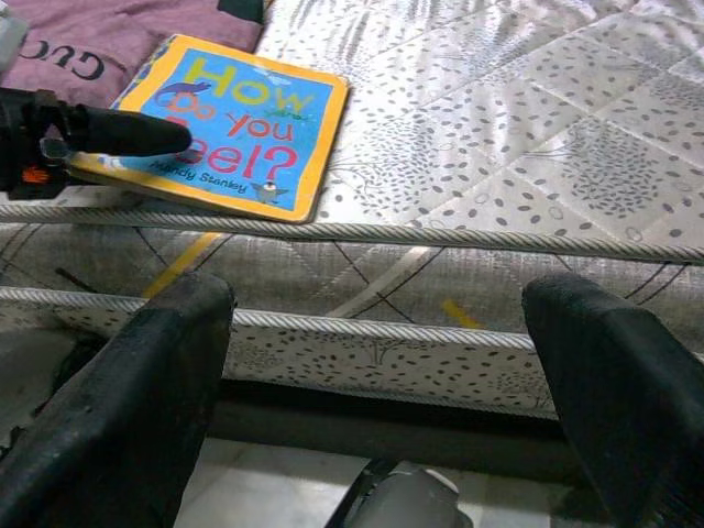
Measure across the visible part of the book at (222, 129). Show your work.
True span: about 17.2 cm
Opposite edges: (116, 101), (326, 158)
Apparent span = sqrt((326 - 116)^2 + (158 - 101)^2) = 218 px
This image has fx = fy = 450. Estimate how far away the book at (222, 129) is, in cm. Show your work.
Depth = focal length * true span / apparent span = 450 * 17.2 / 218 = 35.5 cm
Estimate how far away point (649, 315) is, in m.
0.072
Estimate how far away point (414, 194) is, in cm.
32.7
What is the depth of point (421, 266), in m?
0.302
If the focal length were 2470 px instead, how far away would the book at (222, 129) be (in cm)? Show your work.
Depth = focal length * true span / apparent span = 2470 * 17.2 / 218 = 194.9 cm
